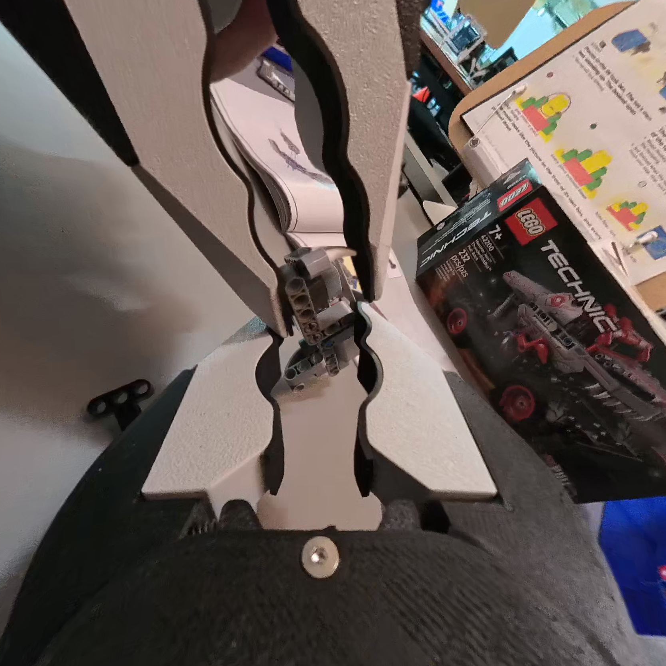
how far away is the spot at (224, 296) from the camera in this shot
19.6 cm
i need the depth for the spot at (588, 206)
37.5 cm
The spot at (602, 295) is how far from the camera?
26.7 cm
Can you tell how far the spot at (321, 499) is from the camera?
17.3 cm
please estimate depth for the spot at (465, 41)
185.9 cm
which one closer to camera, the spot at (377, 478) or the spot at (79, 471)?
The spot at (377, 478)
